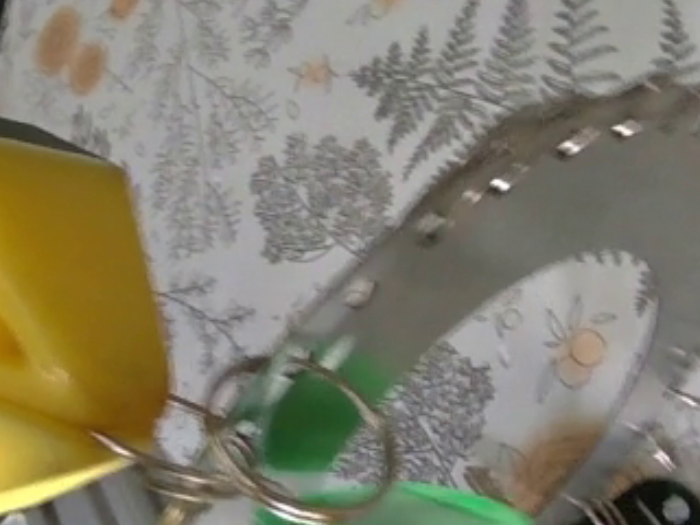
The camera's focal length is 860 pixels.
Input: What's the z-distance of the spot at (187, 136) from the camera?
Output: 37.4 cm
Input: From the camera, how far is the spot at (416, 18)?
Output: 31.7 cm
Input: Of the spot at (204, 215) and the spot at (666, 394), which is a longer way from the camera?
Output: the spot at (204, 215)
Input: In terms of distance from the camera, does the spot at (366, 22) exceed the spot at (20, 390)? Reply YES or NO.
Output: YES
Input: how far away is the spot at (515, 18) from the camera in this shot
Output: 29.3 cm
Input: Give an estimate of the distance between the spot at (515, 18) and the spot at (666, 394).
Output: 13.2 cm
